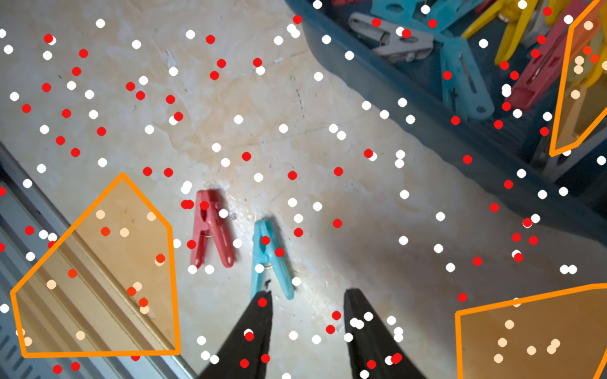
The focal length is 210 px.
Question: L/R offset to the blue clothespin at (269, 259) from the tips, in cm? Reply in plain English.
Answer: 2.5 cm to the left to line up with the blue clothespin at (269, 259).

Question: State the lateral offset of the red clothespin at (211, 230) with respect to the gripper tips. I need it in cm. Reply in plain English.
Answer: Maybe 6.8 cm to the left.

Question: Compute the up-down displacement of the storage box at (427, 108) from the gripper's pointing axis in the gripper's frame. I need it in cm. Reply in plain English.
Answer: About 7.6 cm up.

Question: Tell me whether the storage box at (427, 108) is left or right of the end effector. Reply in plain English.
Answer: Easy: right.

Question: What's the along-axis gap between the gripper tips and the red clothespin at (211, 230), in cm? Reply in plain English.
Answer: Approx. 6.1 cm.

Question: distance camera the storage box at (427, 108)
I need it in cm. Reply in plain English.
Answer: Around 8.3 cm.

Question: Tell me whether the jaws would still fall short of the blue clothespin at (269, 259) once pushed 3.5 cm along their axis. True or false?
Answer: True.

